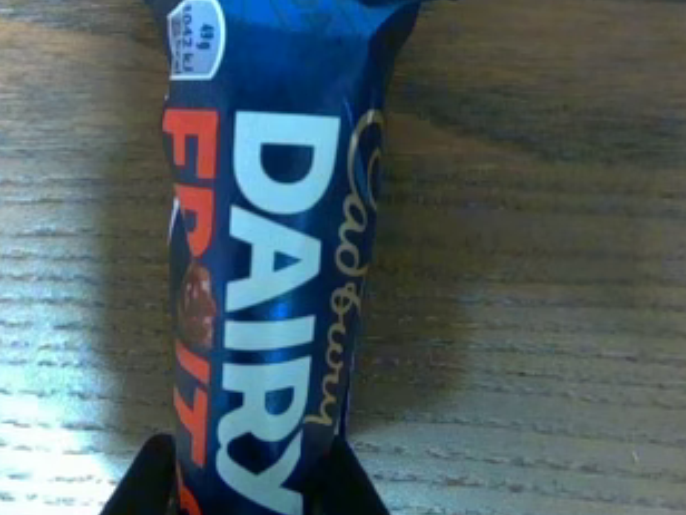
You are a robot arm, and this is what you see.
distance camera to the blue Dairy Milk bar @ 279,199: 6.5 cm
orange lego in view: Nope
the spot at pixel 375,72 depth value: 6.6 cm
